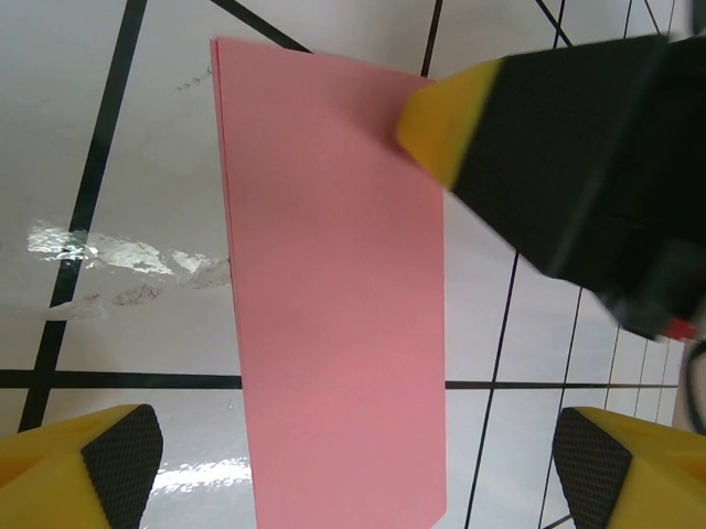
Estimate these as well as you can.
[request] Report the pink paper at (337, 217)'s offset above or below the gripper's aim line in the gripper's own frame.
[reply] up 2.2 cm
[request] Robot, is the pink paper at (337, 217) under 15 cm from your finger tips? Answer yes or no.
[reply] yes
